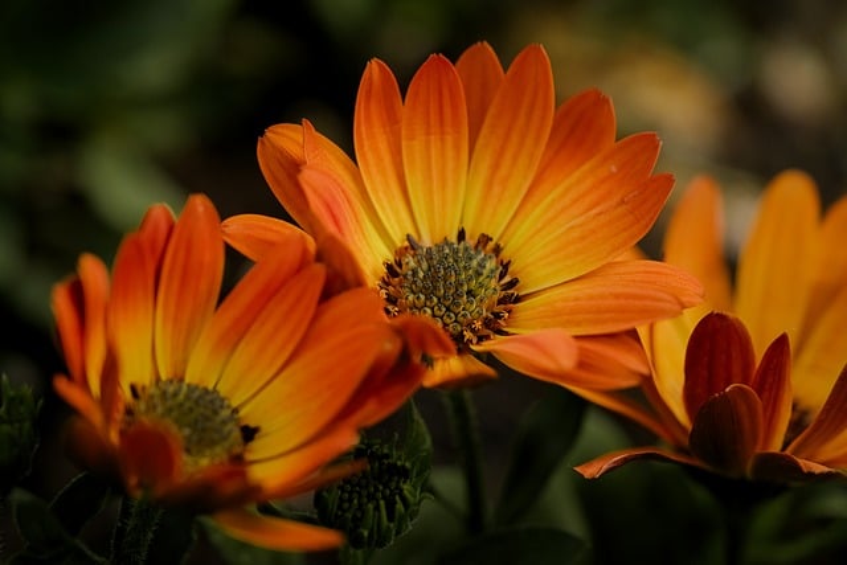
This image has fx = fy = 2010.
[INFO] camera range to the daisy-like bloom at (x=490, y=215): 23.3 centimeters
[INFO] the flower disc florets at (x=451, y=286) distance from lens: 23.2 centimeters
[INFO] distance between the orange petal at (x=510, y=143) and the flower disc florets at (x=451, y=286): 1.9 centimeters
